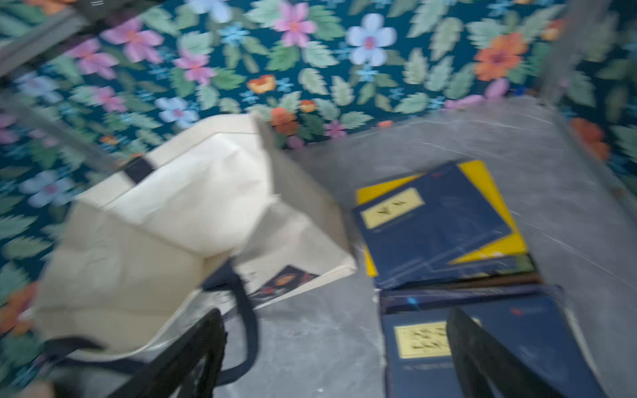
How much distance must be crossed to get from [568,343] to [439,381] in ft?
0.445

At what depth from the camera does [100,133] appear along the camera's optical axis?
2.046ft

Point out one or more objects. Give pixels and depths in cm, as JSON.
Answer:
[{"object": "yellow book", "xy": [483, 176], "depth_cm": 34.2}]

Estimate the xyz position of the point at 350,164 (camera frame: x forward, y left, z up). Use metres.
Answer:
(0.529, -0.055, 0.066)

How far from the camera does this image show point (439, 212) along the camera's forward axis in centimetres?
33.6

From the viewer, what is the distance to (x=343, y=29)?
15.69 inches

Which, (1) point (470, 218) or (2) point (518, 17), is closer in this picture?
(1) point (470, 218)

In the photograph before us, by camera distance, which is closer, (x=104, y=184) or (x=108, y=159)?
(x=104, y=184)

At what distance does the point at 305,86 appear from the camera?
19.23 inches

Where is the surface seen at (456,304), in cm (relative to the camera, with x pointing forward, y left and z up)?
(28.5, -16.3, -13.2)

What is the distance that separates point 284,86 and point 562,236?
54.5 cm

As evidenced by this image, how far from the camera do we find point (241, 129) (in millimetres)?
328

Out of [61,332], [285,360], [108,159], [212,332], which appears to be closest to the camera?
[212,332]

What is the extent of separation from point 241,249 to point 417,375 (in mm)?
246

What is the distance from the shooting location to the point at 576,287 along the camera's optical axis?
0.964 feet

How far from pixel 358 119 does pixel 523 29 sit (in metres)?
0.319

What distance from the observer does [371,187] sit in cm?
41.1

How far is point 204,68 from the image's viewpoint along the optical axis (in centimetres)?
47.2
